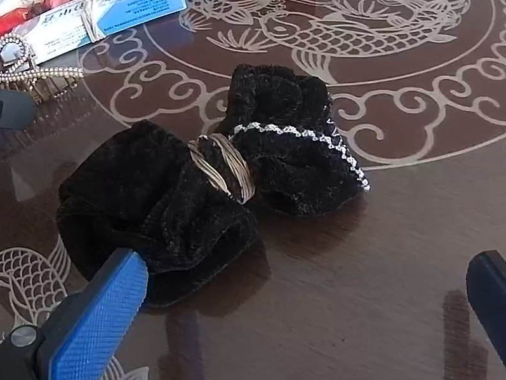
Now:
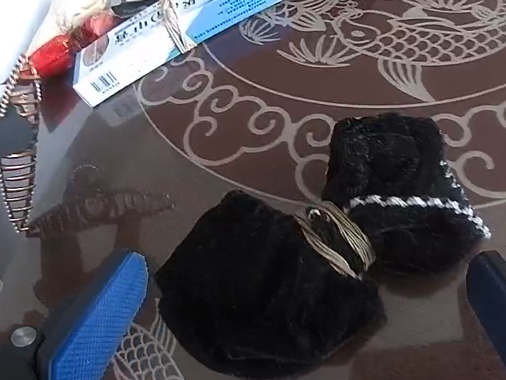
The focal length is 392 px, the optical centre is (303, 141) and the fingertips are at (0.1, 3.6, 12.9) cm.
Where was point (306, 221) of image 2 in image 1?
[195, 144]
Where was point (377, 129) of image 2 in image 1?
[266, 72]
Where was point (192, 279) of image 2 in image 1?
[88, 188]
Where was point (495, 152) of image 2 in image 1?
[387, 126]
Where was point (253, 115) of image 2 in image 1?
[175, 84]
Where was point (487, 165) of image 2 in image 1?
[377, 136]
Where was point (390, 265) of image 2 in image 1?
[267, 195]
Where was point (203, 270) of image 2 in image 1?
[99, 180]
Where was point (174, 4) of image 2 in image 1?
out of view
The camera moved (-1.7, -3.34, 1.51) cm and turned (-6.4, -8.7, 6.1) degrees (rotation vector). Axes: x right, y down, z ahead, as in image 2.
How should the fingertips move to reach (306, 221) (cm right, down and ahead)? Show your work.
Match in image 1: (195, 144)
Lens distortion: small
With the camera's turn undone = (195, 144) rotated by (6.4, 8.7, -6.1) degrees = (255, 109)
Parallax in y = 109 − 221 = -112 px
Pixels from centre = 109 − 141 = -32 px
Depth = (focal length × move down − pixels from centre × move ahead) / parallax = (392 × (-3.34) − (-32) × 1.51) / (-112) = (-1309.28 − (-48.32)) / (-112) = -1260.96 / (-112) = 11.3 cm
Right of the camera = (x − centre x) × depth / focal length = (306 − 303) × 11.3 / 392 = 0.1 cm
Down from the camera = (y − centre y) × depth / focal length = (221 − 141) × 11.3 / 392 = 2.3 cm
Offset = (right, down, depth) − fingertips = (0.1, 2.3, 11.3) − (0.1, 3.6, 12.9) = (0.0, -1.3, -1.6) cm
Between the fingers? maybe
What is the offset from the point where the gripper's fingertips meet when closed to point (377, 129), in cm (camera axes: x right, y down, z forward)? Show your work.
Match in image 1: (266, 72)
Lens distortion: small
With the camera's turn undone = (266, 72) rotated by (6.4, 8.7, -6.1) degrees = (316, 27)
Parallax in y = 27 − 129 = -102 px
Pixels from centre = 27 − 141 = -114 px
Depth = (focal length × move down − pixels from centre × move ahead) / parallax = (392 × (-3.34) − (-114) × 1.51) / (-102) = (-1309.28 − (-172.14)) / (-102) = -1137.14 / (-102) = 11.1 cm
Right of the camera = (x − centre x) × depth / focal length = (377 − 303) × 11.1 / 392 = 2.1 cm
Down from the camera = (y − centre y) × depth / focal length = (129 − 141) × 11.1 / 392 = -0.3 cm
Offset = (right, down, depth) − fingertips = (2.1, -0.3, 11.1) − (0.1, 3.6, 12.9) = (2.0, -3.9, -1.8) cm
Between the fingers? no
